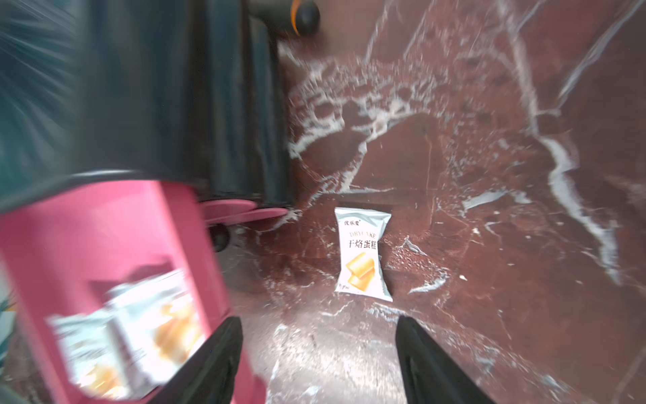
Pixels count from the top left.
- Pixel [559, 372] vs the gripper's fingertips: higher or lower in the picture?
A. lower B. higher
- A.
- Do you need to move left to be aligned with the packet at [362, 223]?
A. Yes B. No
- B.
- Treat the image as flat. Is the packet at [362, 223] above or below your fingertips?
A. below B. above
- B.
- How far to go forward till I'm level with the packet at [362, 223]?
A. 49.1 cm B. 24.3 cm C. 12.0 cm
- C.
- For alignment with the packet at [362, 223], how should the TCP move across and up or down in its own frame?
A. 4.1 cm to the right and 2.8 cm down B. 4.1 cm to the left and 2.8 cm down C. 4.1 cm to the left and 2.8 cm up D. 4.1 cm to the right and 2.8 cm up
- A.
